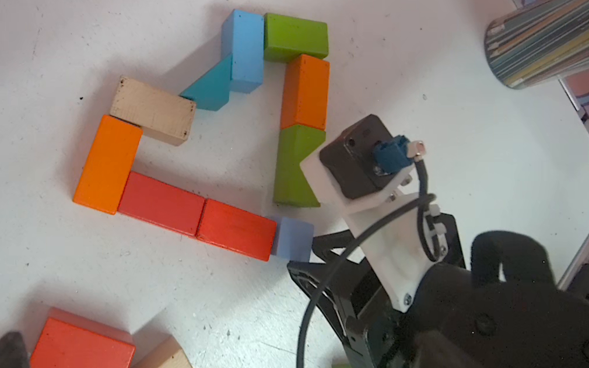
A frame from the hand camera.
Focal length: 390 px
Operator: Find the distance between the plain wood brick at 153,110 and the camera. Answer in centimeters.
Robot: 26.6 centimeters
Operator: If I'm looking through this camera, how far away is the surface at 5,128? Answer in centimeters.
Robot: 23.7 centimeters
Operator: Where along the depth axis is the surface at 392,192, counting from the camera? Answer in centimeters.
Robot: 21.9 centimeters
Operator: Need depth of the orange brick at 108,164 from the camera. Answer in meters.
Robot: 0.247 meters
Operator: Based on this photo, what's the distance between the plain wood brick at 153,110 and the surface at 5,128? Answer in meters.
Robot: 0.104 meters
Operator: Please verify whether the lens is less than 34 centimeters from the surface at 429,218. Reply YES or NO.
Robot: YES
